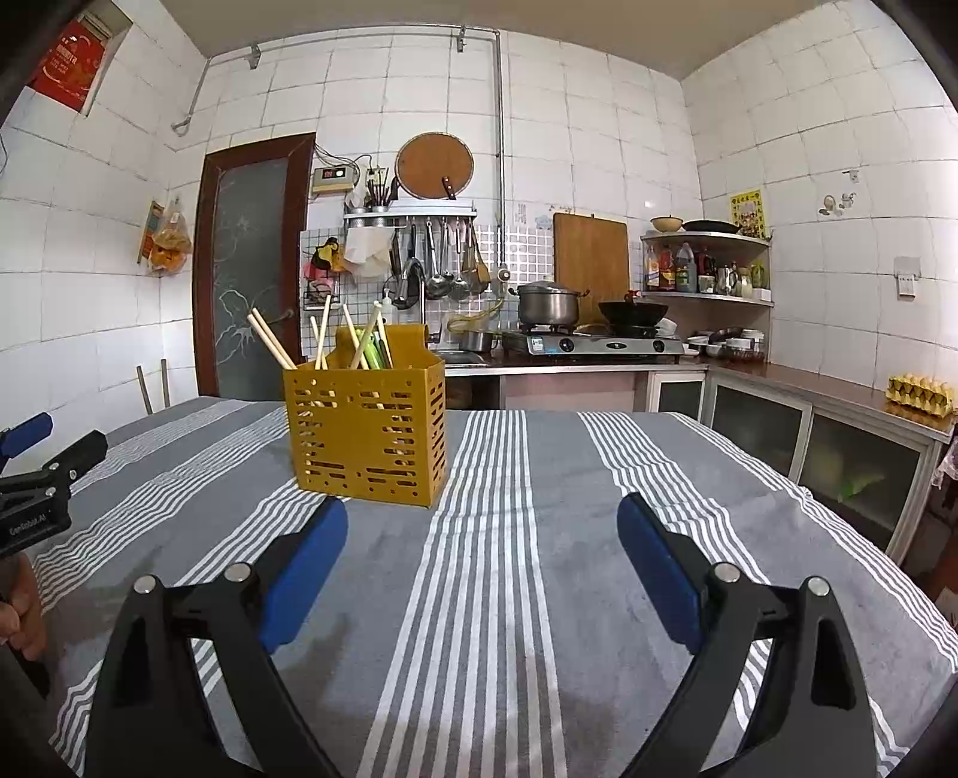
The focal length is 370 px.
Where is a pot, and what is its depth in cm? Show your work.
Location: (550, 303)
Endpoints: (549, 281), (549, 325)
Span in the image = 325 − 281 = 44 px
True span ≈ 17.0 cm
Depth = focal length × true span ÷ span in the image = 370 × 17.0 ÷ 44 = 143.0 cm
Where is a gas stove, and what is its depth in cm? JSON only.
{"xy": [537, 344], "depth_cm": 124.7}
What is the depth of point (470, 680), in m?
0.146
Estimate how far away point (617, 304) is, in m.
1.409
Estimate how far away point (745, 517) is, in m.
0.253
